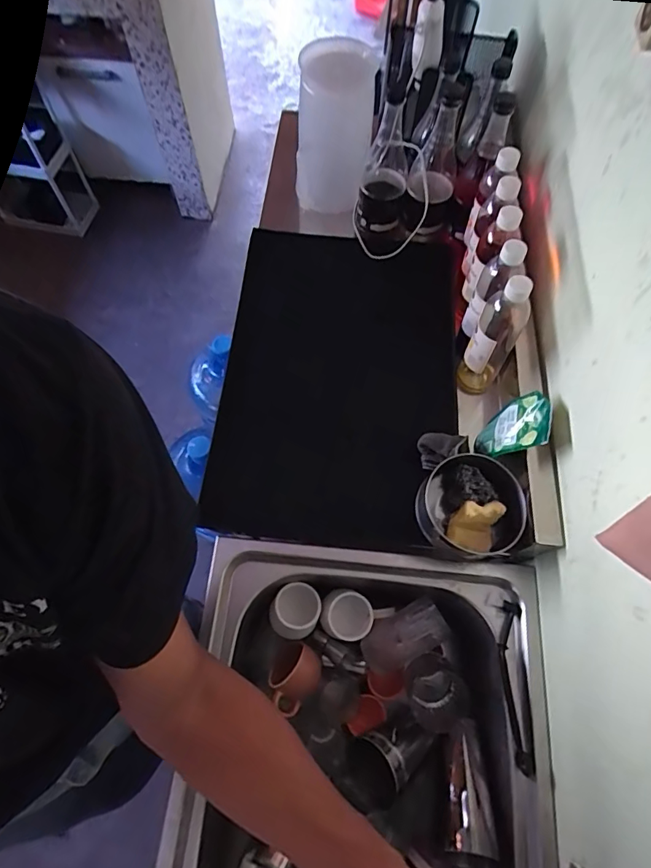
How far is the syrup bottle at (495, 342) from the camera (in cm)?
71.4
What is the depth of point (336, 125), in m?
0.794
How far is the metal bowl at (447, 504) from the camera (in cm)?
69.2
